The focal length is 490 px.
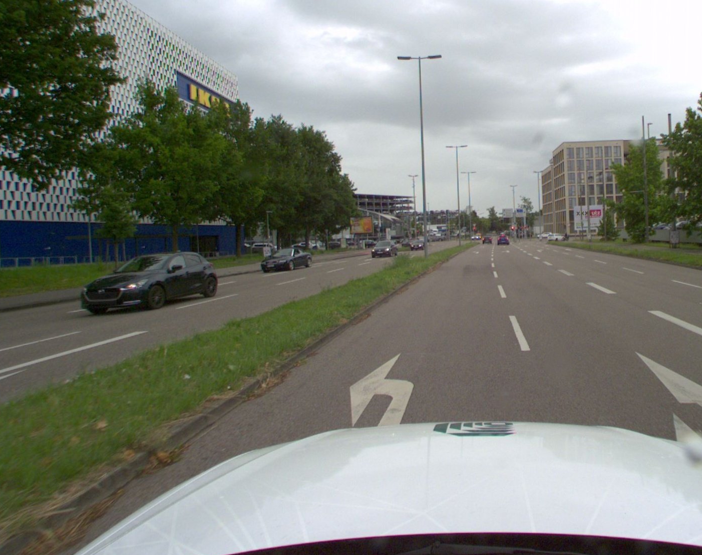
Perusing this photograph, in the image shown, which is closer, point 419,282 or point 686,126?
point 419,282

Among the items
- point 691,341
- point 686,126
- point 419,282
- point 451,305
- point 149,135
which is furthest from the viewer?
point 149,135

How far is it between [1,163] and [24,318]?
11993 mm

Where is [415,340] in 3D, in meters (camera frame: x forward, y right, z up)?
(7.11, 0.99, -0.90)

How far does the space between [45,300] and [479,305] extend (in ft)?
51.5

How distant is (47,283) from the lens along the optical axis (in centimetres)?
2633

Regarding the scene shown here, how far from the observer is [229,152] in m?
46.2

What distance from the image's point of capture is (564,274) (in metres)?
16.8

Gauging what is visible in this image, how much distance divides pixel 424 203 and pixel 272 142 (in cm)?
3062

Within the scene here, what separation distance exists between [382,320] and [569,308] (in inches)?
150

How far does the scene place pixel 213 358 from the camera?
575 centimetres

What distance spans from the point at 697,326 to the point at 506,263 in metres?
18.0

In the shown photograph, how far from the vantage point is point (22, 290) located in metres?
24.0

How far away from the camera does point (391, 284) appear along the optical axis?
1367 cm

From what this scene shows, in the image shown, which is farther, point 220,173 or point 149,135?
point 220,173

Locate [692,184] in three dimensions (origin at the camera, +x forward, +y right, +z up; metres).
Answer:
(27.10, 22.09, 5.85)

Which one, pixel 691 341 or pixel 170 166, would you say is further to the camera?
pixel 170 166

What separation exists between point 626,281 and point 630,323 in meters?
7.74

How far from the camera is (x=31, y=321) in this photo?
45.0ft

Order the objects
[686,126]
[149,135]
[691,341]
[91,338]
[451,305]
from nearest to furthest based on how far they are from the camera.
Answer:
[691,341] < [91,338] < [451,305] < [686,126] < [149,135]

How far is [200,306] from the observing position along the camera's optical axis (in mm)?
13339

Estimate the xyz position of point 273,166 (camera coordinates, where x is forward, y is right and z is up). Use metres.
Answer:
(56.18, -7.82, 12.16)

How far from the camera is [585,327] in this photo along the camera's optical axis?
7.19 metres
